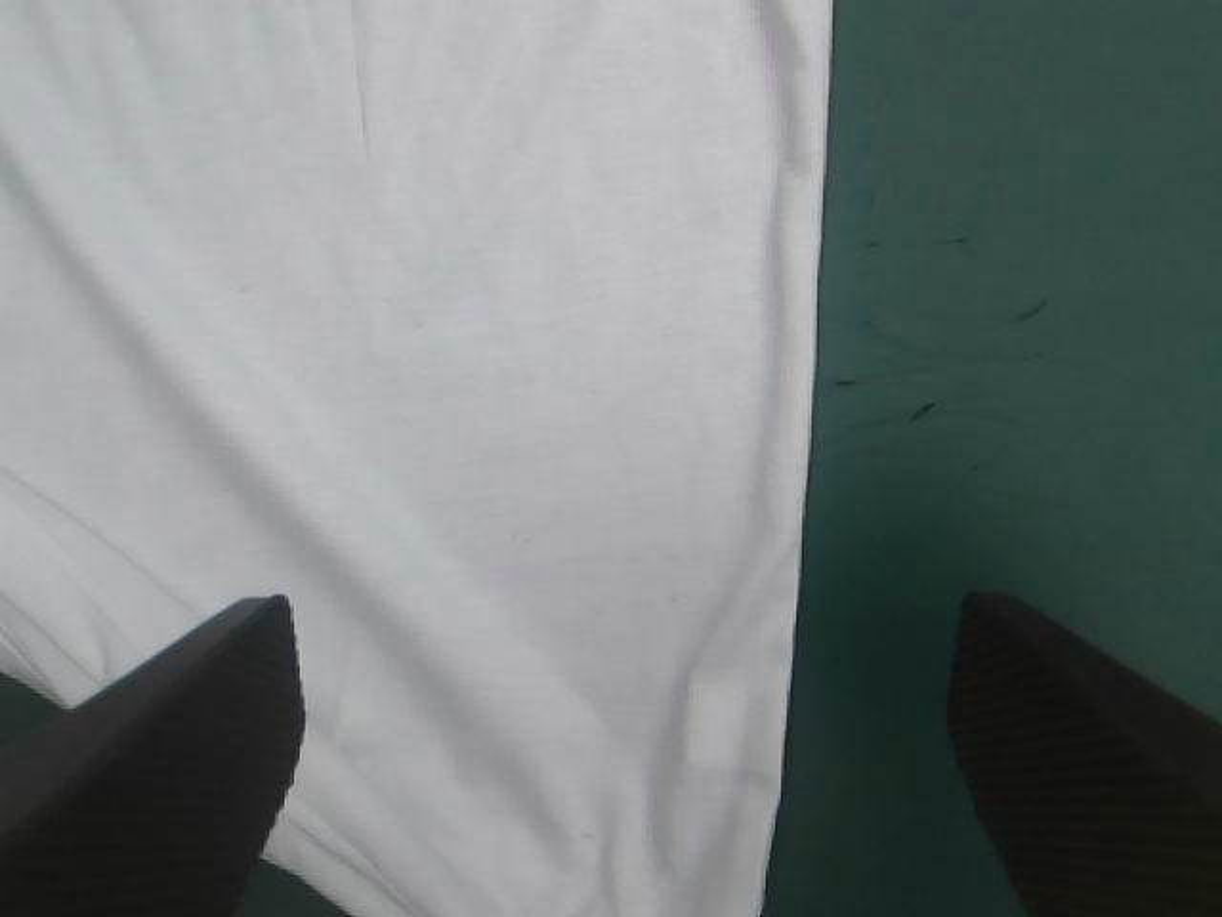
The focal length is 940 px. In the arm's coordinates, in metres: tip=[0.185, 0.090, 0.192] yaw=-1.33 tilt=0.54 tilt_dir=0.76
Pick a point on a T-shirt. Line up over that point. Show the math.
T-shirt: at (409, 304)
Going straight down, the gripper lands at: (746, 592)
Gap right in the picture ≈ -0.093 m
Gap up in the picture ≈ 0.074 m
Picture right, in the arm's axes = (cos(yaw), sin(yaw)) = (cos(-1.33), sin(-1.33)) = (0.238, -0.971)
Picture up, in the arm's axes = (-sin(yaw), cos(yaw)) = (0.971, 0.238)
Move = gap right × picture right + gap up × picture up = -0.093 × (0.238, -0.971) + 0.074 × (0.971, 0.238) = (0.050, 0.108) m
Target = tip + move = (0.185, 0.090) + (0.050, 0.108) = (0.235, 0.198) m
Distance to move = √(0.050² + 0.108²) = 0.119 m
Lined up before the move (within 0.02 m)? 0.119 ≥ 0.02, so no
